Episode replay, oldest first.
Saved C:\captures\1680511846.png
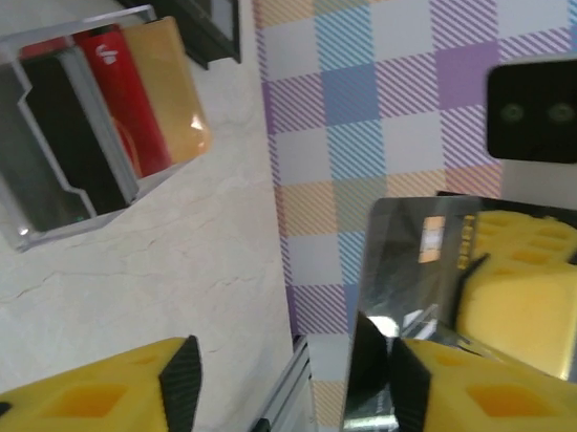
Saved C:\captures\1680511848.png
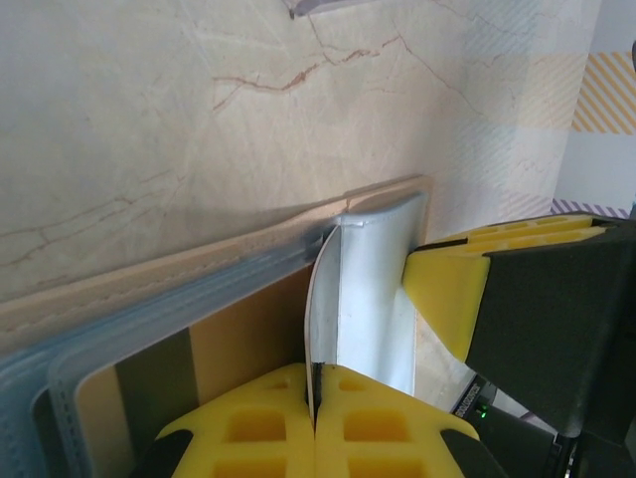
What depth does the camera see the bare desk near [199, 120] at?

Close to 2.7 inches.

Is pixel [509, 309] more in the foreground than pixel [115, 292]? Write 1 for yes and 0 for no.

0

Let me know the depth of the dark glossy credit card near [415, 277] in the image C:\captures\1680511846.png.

4.1 inches from the camera.

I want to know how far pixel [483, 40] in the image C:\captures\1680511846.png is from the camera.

It's roughly 22.8 inches from the lens.

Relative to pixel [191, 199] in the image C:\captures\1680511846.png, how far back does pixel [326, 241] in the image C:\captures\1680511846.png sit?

Pixel [326, 241] in the image C:\captures\1680511846.png sits 11.5 inches further back.

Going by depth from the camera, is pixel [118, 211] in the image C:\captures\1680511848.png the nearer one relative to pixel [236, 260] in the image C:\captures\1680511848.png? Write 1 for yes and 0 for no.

1

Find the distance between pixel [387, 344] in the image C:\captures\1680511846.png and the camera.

Looks like 4.1 inches.

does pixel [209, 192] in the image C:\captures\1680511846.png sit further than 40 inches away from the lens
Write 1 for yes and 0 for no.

0

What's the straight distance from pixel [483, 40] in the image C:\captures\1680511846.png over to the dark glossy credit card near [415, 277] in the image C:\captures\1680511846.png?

Roughly 23.6 inches.

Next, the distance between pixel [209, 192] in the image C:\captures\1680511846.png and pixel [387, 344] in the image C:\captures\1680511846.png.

It's about 14.1 inches.

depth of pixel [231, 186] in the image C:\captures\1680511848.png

The depth is 3.1 inches.

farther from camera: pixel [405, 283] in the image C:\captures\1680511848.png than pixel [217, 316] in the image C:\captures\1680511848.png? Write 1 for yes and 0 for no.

1

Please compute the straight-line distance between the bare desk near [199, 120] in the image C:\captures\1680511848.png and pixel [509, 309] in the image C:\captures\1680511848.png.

Just about 3.8 inches.

